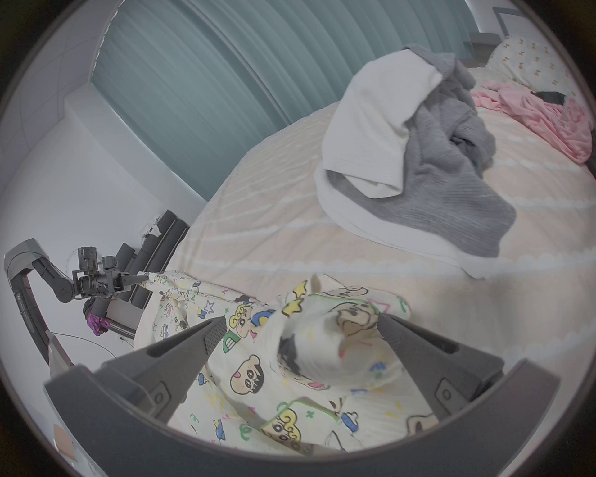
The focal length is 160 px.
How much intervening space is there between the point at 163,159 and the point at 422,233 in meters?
2.51

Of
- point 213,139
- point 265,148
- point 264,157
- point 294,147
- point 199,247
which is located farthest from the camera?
point 213,139

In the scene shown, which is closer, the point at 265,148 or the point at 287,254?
the point at 287,254

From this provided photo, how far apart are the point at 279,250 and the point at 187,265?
0.39 m

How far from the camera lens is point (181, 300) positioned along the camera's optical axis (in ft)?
1.01

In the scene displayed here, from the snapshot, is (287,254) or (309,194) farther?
(309,194)

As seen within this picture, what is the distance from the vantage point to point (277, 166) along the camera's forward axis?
1.647 ft

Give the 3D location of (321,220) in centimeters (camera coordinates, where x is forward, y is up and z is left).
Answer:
(23.7, 2.6, -3.6)

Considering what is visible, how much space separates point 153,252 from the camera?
1477mm

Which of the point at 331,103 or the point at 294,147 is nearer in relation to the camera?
the point at 294,147

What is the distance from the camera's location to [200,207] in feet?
6.54

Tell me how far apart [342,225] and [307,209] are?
85mm

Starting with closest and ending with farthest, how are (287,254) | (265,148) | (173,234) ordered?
1. (287,254)
2. (265,148)
3. (173,234)

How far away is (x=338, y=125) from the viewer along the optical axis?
18.8 cm

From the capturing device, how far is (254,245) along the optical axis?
0.29 metres

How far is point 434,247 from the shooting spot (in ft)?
0.39

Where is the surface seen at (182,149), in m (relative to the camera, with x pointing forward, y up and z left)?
(1.425, 0.996, 1.297)

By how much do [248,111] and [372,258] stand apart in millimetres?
1476

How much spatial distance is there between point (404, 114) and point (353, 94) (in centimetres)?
8.0

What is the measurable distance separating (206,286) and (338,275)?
25.4 centimetres

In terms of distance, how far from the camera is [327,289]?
168mm

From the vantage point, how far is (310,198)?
28.8 cm

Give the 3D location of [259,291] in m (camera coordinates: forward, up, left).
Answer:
(0.217, -0.075, 0.052)
